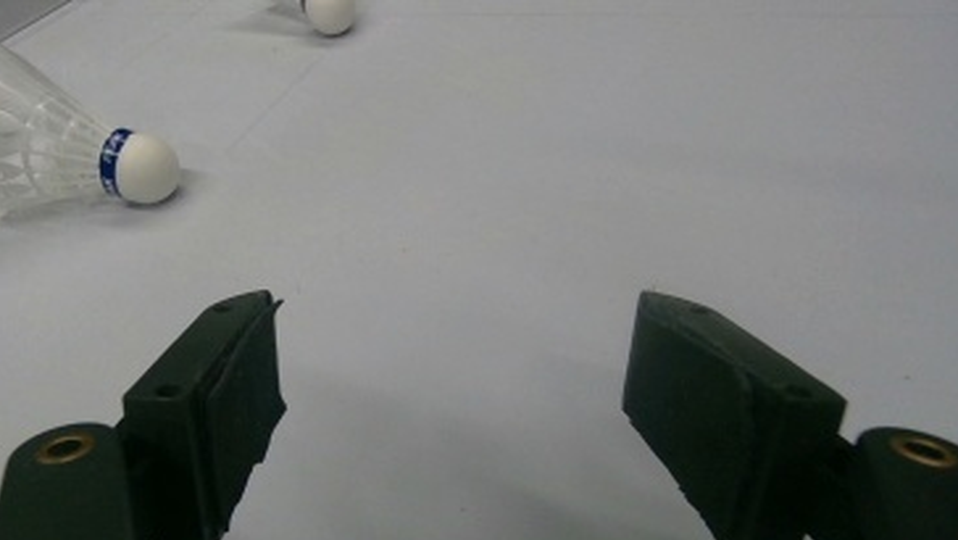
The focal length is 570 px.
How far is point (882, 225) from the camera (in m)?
0.159
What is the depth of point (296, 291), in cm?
17.7
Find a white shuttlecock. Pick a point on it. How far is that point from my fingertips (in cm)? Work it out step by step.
Where the fingertips would meet: at (452, 349), depth ≈ 11.2 cm
White shuttlecock: at (22, 151), depth ≈ 20.1 cm
Forward = object depth − fingertip depth = 20.1 − 11.2 = 8.9 cm
Right of the fingertips ≈ -14.5 cm
Down from the fingertips ≈ -6.5 cm
Total distance = √(forward² + right² + down²) = √(8.9² + (-14.5)² + (-6.5)²) = 18.2 cm
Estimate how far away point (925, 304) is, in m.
0.140
